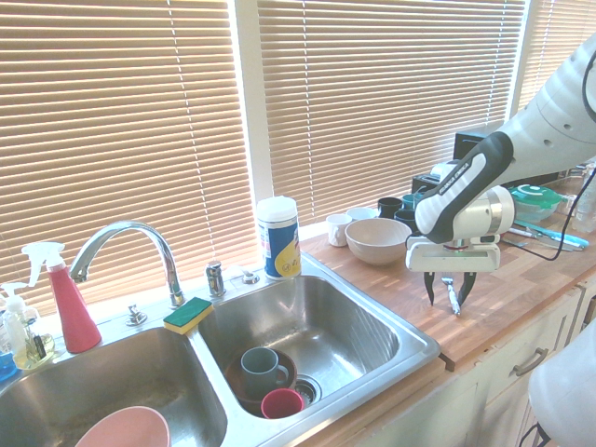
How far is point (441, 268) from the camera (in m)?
0.834
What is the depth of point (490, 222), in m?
0.658
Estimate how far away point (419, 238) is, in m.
0.827
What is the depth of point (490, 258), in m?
0.811
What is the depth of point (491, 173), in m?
0.529
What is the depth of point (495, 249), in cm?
79.3
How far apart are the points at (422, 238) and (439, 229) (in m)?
0.181
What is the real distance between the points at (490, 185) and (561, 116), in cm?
12.9
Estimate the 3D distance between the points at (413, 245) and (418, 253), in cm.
2.3
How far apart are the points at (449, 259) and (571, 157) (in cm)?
38.4
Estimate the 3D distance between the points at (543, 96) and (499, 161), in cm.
9.3
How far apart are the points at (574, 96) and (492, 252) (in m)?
0.443
